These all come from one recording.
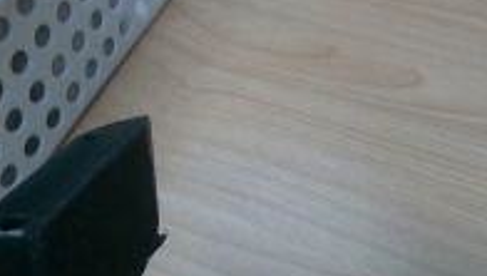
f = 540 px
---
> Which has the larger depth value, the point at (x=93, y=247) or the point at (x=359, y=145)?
point at (x=359, y=145)
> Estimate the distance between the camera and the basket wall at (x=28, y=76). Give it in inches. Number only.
8.0
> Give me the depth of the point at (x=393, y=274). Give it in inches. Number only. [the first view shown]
6.9
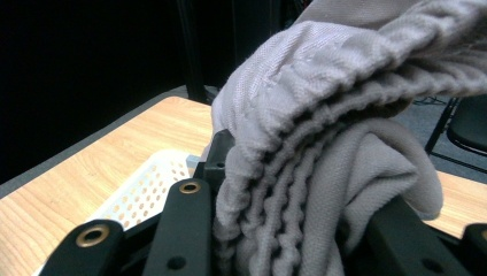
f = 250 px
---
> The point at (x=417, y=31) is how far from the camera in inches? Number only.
2.2
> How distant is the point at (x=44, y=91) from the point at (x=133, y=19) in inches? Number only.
19.2
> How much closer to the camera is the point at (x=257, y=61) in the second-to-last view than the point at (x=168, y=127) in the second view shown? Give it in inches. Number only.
10.9
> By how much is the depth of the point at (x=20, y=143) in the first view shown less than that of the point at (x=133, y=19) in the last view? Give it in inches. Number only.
35.4
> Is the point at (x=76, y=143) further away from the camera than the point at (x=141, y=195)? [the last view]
yes
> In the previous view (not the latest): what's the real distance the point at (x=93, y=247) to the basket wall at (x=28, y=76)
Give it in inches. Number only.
5.6
